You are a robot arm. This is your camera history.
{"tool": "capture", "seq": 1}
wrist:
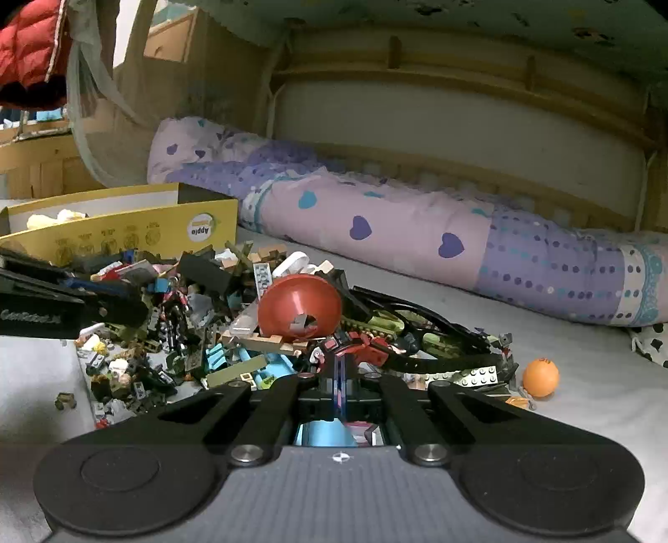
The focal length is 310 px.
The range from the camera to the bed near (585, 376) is thirty centimetres.
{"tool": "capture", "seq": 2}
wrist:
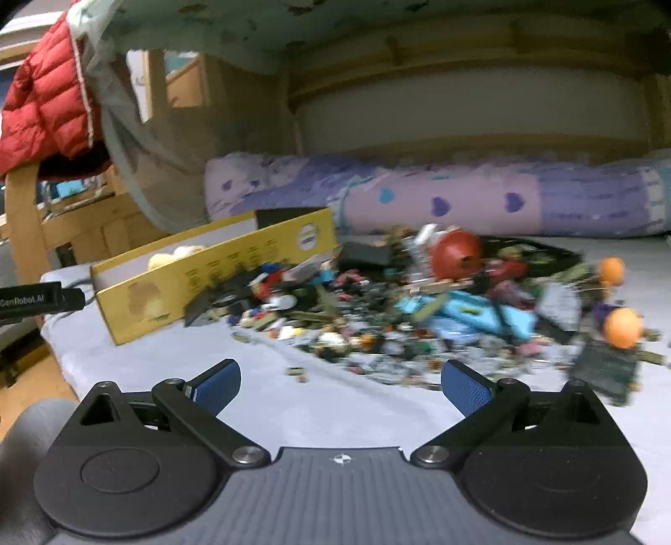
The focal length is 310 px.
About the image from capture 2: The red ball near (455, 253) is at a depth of thirty-four centimetres.
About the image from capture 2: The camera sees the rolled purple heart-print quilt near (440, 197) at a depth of sixty-four centimetres.
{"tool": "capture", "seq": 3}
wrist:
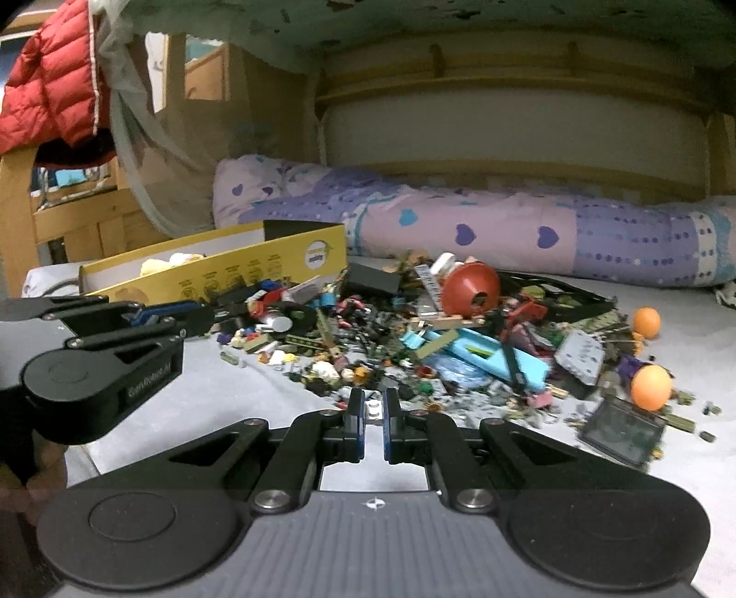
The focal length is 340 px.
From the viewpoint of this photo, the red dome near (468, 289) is thirty-five centimetres away.
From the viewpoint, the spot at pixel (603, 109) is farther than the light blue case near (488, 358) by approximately seventy-one centimetres.
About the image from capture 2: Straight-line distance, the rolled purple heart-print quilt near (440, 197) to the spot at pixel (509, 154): ninety-four centimetres.
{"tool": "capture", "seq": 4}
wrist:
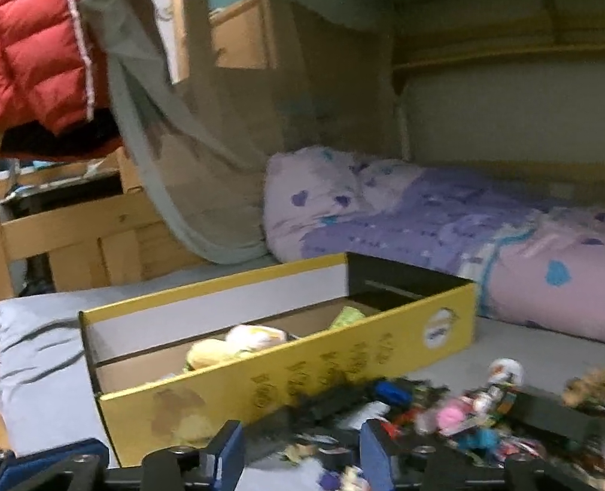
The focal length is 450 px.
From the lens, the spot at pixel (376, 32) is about one hundred fifty centimetres away.
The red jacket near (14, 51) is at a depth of sixty-nine centimetres.
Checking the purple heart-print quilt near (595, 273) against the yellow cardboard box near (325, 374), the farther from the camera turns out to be the purple heart-print quilt.
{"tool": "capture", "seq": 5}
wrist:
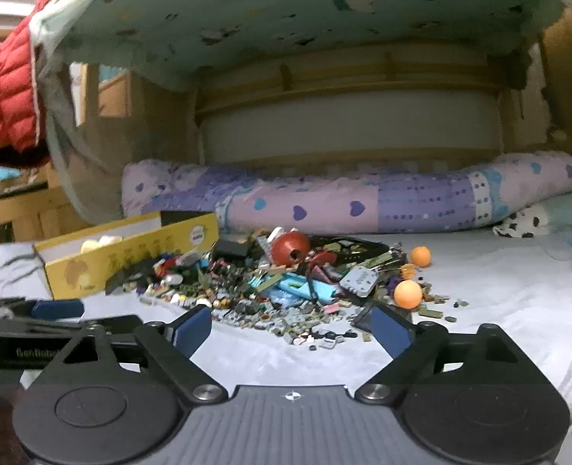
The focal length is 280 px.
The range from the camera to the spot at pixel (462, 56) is one hundred seventeen centimetres.
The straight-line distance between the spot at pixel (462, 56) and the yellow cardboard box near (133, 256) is one hundred eighty-four centimetres.
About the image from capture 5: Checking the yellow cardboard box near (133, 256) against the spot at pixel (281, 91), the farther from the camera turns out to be the spot at pixel (281, 91).
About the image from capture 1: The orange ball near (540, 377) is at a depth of twenty-five centimetres.
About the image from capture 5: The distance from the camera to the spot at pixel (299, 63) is one hundred forty-nine centimetres.
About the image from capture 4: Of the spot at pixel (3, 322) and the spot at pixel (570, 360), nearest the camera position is the spot at pixel (570, 360).
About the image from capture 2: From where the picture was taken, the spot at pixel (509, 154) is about one hundred twenty-four centimetres away.
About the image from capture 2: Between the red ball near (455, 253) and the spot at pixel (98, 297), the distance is forty-nine centimetres.
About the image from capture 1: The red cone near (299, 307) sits twenty-five centimetres from the camera.
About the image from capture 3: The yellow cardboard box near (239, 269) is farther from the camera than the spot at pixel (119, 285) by fifteen centimetres.
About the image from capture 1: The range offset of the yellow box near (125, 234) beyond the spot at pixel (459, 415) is thirty-four centimetres.
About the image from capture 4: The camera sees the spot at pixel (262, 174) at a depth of one hundred twenty-one centimetres.
